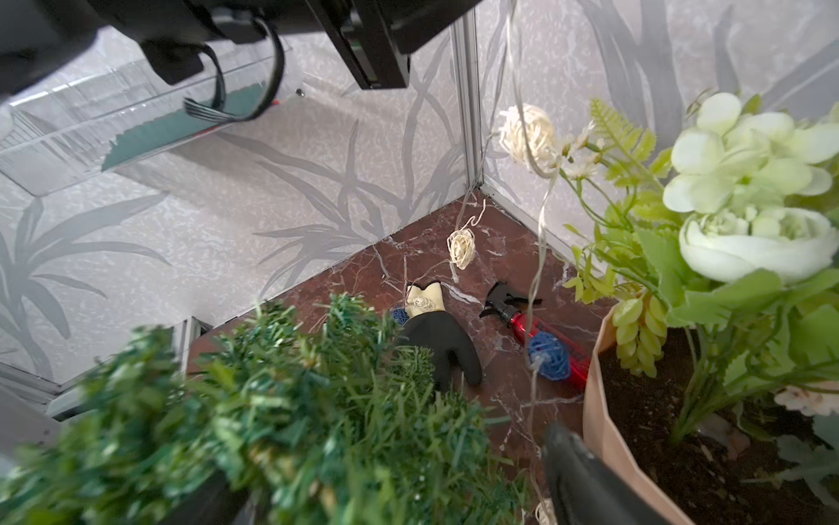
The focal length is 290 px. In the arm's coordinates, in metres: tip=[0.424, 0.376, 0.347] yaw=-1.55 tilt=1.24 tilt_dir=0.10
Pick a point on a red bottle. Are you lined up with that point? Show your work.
Red bottle: pixel (522, 325)
Where the gripper would land if it went straight down: below the picture
Offset right in the picture ≈ 0.098 m
Offset up in the picture ≈ 0.207 m
Picture right, in the arm's axes = (cos(yaw), sin(yaw)) = (cos(-1.55), sin(-1.55)) = (0.021, -1.000)
Picture up, in the arm's axes = (-sin(yaw), cos(yaw)) = (1.000, 0.021)
Move = offset right × picture right + offset up × picture up = 0.098 × (0.021, -1.000) + 0.207 × (1.000, 0.021) = (0.209, -0.094) m
Goal = tip + move = (0.424, 0.376) + (0.209, -0.094) = (0.633, 0.282) m
Distance to move = √(0.209² + (-0.094)²) = 0.229 m
Lined up (within 0.02 m)? 0.229 ≥ 0.02, so no
